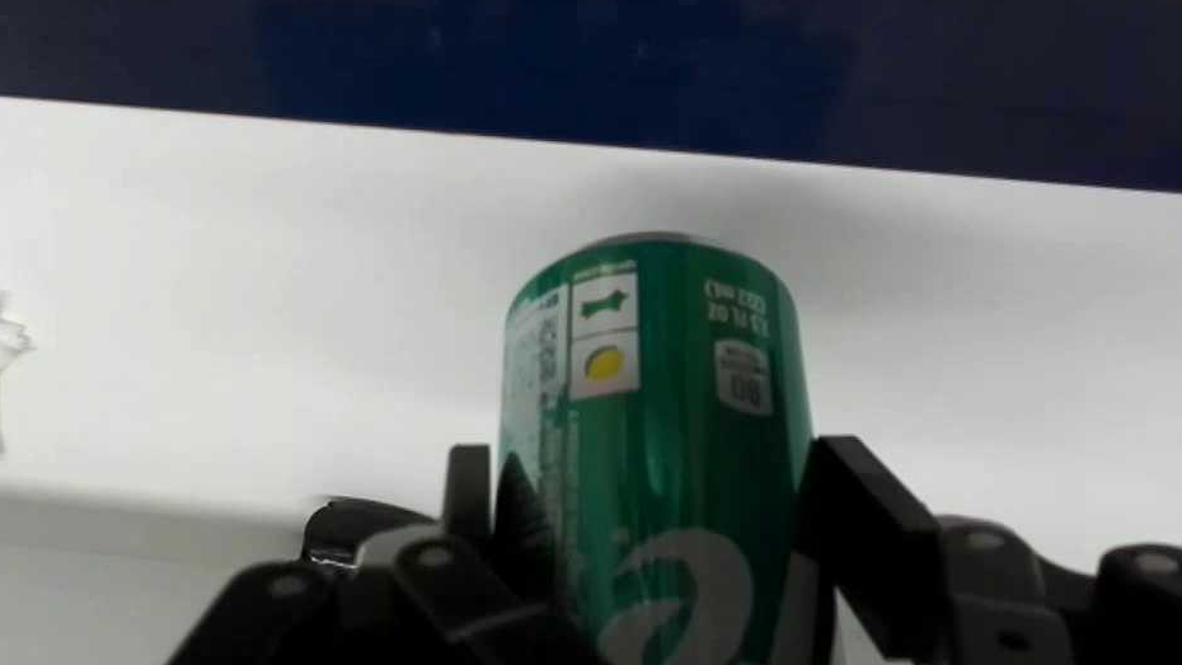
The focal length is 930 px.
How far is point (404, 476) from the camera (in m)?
0.368
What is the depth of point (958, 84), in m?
0.219
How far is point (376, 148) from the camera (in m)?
0.219
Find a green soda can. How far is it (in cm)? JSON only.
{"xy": [672, 363], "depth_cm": 14.8}
